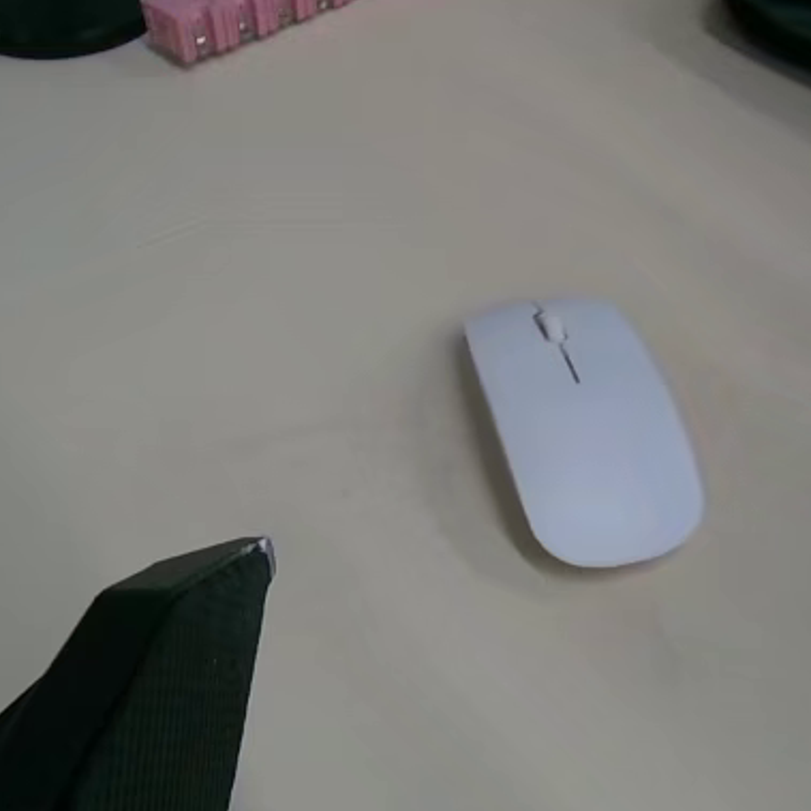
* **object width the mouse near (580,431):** 6 centimetres.
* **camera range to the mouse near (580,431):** 26 centimetres.
